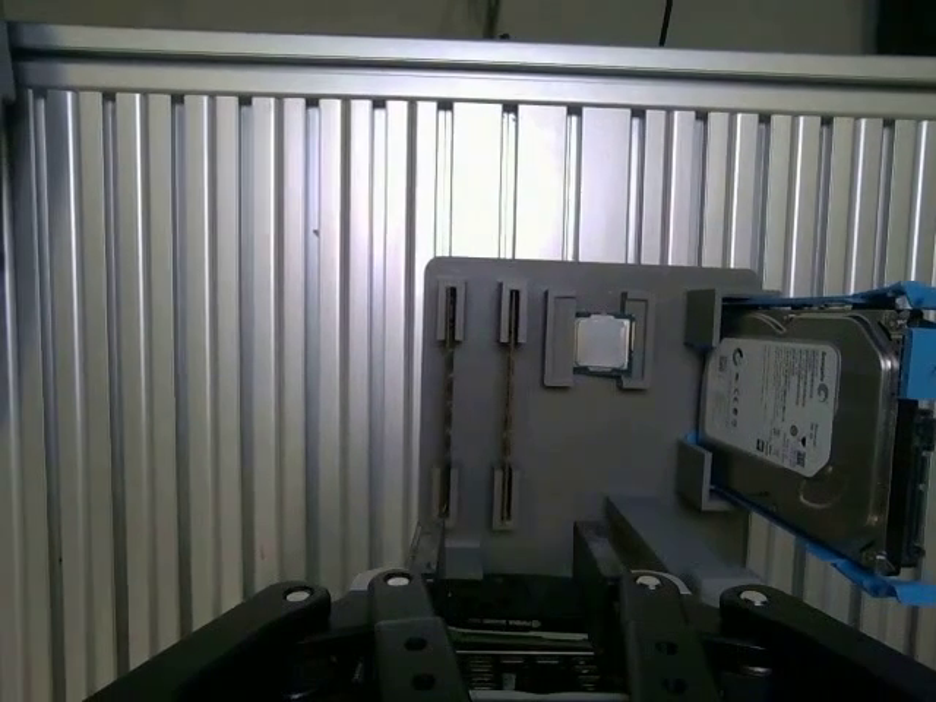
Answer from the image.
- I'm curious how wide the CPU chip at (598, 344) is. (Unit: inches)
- roughly 1.2 in
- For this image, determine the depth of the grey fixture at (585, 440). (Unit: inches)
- I'd say 14.0 in.
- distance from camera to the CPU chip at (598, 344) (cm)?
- The depth is 34.4 cm.
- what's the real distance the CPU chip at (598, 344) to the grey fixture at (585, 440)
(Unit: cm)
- ~6.0 cm
